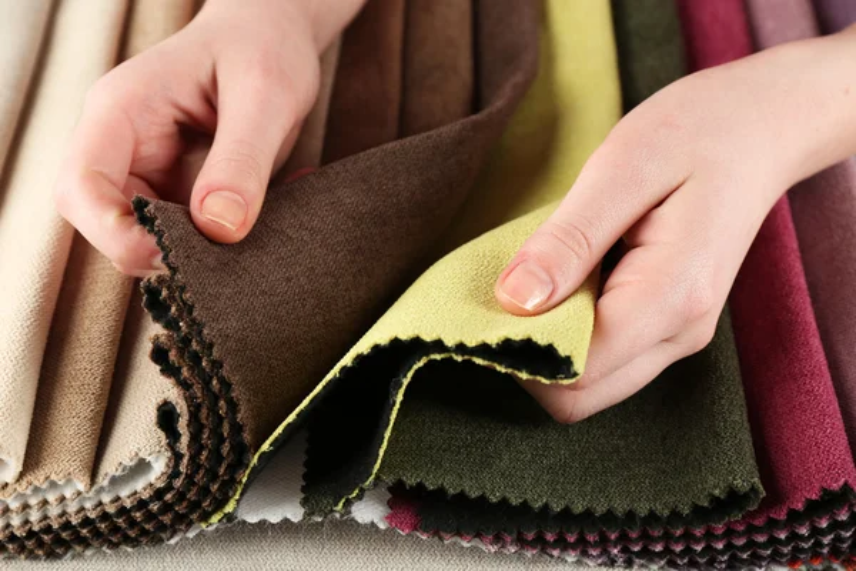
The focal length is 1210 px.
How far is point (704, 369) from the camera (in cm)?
41.0
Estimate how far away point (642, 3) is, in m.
0.55
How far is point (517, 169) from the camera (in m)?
0.49
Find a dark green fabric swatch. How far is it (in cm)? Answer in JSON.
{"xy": [588, 457], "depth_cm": 39.4}
